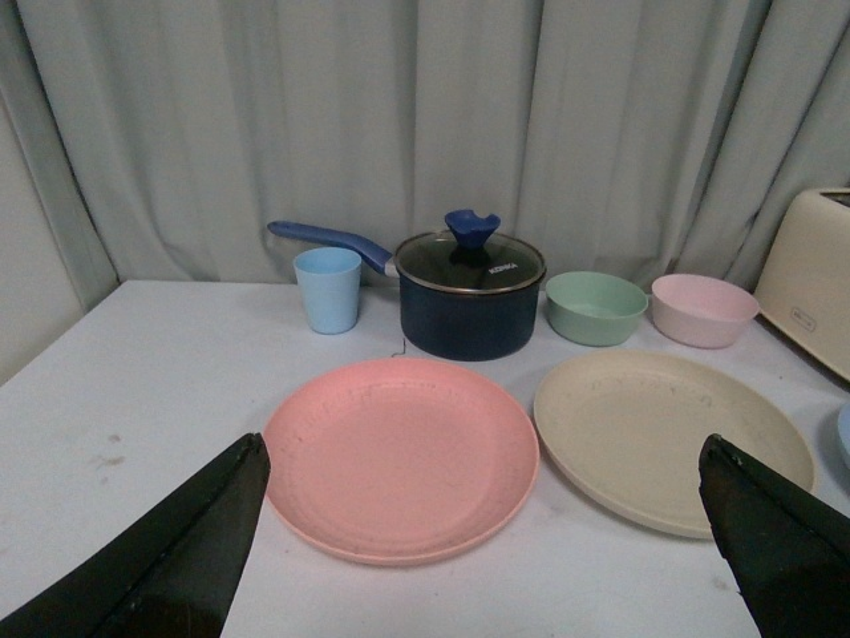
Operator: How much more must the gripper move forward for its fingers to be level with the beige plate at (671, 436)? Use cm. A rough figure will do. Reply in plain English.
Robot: Ignoring sideways offset, the beige plate at (671, 436) is ahead of the fingertips along the approach axis by 28 centimetres.
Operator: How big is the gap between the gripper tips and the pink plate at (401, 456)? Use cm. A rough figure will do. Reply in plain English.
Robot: The straight-line distance between the gripper tips and the pink plate at (401, 456) is 36 centimetres.
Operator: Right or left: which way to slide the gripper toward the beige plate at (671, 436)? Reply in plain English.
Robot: Relative to the gripper, the beige plate at (671, 436) is on the right.
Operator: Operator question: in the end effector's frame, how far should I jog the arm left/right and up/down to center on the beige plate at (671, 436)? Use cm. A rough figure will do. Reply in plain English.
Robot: The alignment correction needed for the beige plate at (671, 436) in the gripper's own frame is 21 centimetres right and 25 centimetres down.
